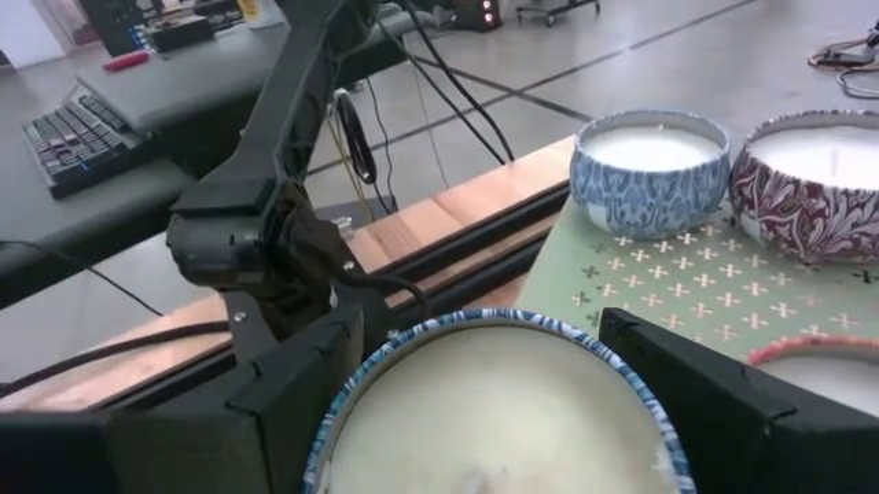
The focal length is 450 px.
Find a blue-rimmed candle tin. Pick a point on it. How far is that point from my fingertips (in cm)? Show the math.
Where the fingertips would meet: at (484, 324), depth ≈ 10.9 cm
Blue-rimmed candle tin: at (496, 410), depth ≈ 7.6 cm
Forward = object depth − fingertip depth = 7.6 − 10.9 = -3.3 cm
Right of the fingertips ≈ -0.1 cm
Down from the fingertips ≈ 0.9 cm
Total distance = √(forward² + right² + down²) = √((-3.3)² + (-0.1)² + 0.9²) = 3.4 cm
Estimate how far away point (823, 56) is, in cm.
263.8
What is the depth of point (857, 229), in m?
0.14
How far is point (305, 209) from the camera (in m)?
0.29
